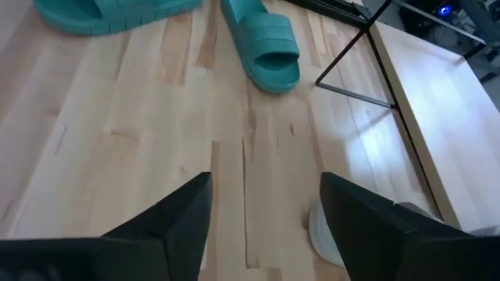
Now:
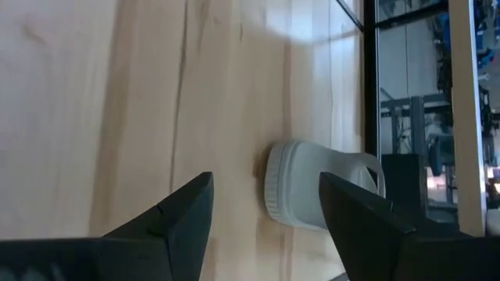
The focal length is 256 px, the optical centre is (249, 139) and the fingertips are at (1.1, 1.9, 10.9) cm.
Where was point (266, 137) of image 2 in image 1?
[308, 202]
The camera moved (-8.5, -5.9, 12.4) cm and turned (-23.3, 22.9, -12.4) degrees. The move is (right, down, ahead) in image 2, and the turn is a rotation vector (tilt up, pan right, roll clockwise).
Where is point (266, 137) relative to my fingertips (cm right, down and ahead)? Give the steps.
Same point in image 1: (308, 202)
Lens distortion: small
Without the rotation = (308, 202) rotated by (23.3, -22.9, 12.4) degrees = (200, 95)
Shift in x = 200 - 266 = -66 px
Pixels from centre = 200 - 249 = -49 px
Depth = (focal length × move right - pixels from centre × move ahead) / shift = (256 × (-8.5) - (-49) × 12.4) / (-66) = (-2176 - (-607.6)) / (-66) = -1568.4 / (-66) = 23.8 cm
Right of the camera = (x - centre x) × depth / focal length = (266 - 249) × 23.8 / 256 = 1.6 cm
Down from the camera = (y - centre y) × depth / focal length = (137 - 139) × 23.8 / 256 = -0.2 cm
From the fingertips = (right, down, depth) - fingertips = (1.6, -0.2, 23.8) - (1.1, 1.9, 10.9) = (0.5, -2.1, 12.9) cm
If I closed now, would that point be between the fingertips? no
